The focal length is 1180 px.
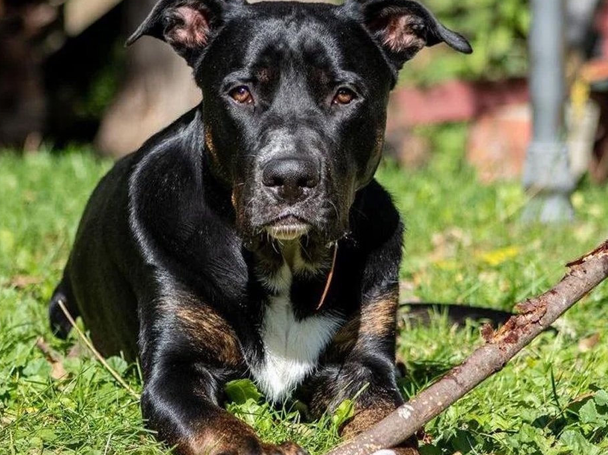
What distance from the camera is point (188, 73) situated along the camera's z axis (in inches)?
405

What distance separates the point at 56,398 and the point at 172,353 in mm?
460

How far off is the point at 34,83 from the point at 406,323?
770cm

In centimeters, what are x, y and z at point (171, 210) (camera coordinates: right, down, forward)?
(-50, -6, 439)

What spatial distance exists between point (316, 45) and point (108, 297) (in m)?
1.39

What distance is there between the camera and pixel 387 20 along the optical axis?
4.70 m

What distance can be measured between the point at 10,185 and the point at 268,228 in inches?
171

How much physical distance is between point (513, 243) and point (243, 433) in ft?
12.2

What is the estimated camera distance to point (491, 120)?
11.5m

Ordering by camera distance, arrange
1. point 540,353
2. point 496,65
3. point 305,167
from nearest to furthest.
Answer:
point 305,167 → point 540,353 → point 496,65

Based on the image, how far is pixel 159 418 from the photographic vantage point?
12.3ft

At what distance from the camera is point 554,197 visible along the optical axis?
302 inches

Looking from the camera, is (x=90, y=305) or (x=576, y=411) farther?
(x=90, y=305)

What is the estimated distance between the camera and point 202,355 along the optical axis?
13.5ft

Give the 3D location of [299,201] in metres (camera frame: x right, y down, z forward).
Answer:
(-0.02, -0.09, 3.88)

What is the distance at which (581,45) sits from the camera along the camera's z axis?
38.0 feet

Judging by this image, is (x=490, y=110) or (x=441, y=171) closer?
(x=441, y=171)

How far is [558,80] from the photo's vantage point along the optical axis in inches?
312

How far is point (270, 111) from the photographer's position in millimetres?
4124

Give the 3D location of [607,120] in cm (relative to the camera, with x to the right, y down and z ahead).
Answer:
(274, -97, 1068)

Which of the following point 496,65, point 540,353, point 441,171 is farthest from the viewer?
point 496,65

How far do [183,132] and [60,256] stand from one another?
77.2 inches

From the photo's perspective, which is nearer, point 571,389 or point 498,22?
point 571,389
